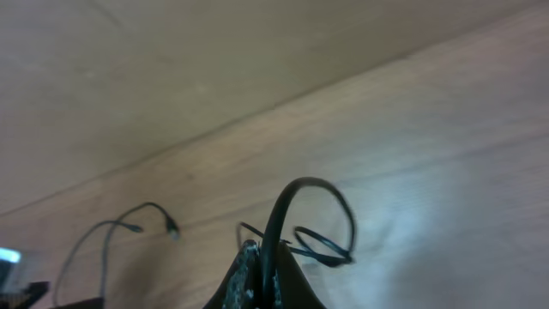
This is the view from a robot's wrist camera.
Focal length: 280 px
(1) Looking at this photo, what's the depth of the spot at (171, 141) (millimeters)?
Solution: Roughly 551 mm.
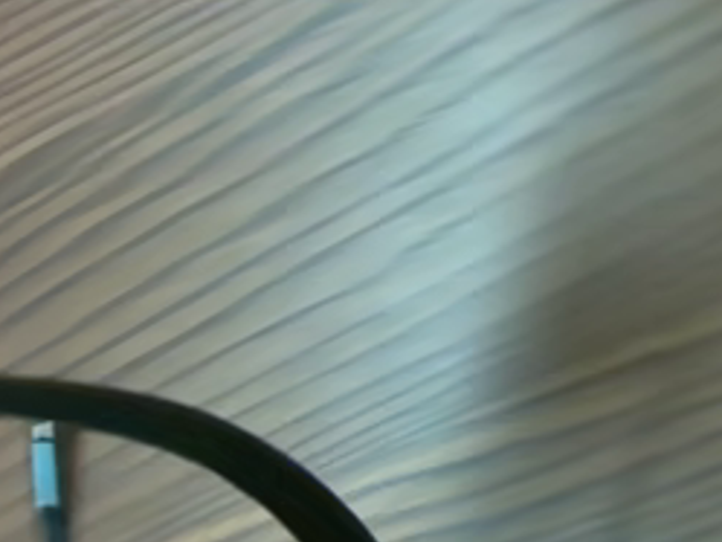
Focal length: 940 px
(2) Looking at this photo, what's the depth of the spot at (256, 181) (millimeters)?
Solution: Roughly 269 mm.
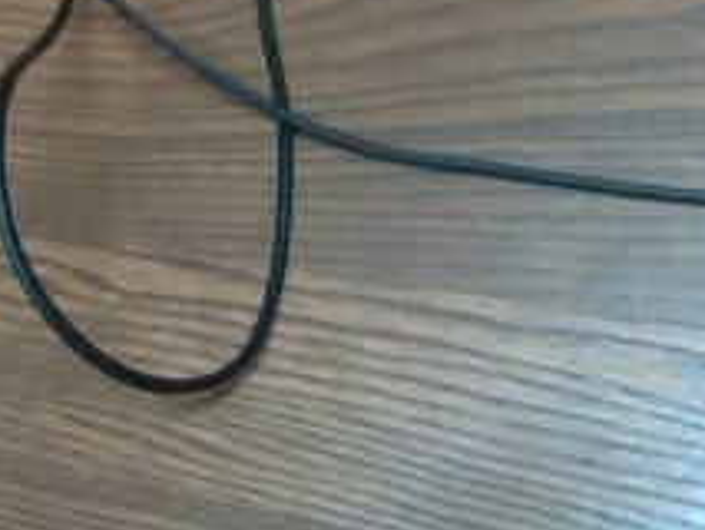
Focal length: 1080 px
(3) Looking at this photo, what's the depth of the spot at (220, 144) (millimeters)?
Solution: Roughly 358 mm.
